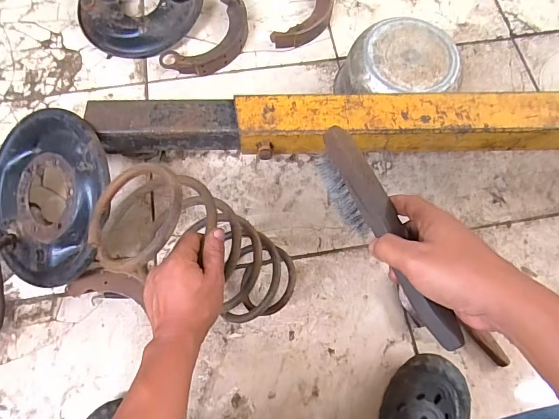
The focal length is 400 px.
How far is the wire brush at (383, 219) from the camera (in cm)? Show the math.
Edge pixels: (323, 135), (455, 350)
Actual size parallel to the image plane ≈ 23.5 cm
Size in the image = √((455 - 323)² + (350 - 135)²) = 252 px
Depth = focal length × actual size / size in the image = 400 × 23.5 / 252 = 37.3 cm
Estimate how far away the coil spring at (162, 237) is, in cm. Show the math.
Edge pixels: (96, 203), (295, 286)
Actual size parallel to the image plane ≈ 27.8 cm
Size in the image = √((295 - 96)² + (286 - 203)²) = 216 px
Depth = focal length × actual size / size in the image = 400 × 27.8 / 216 = 51.5 cm
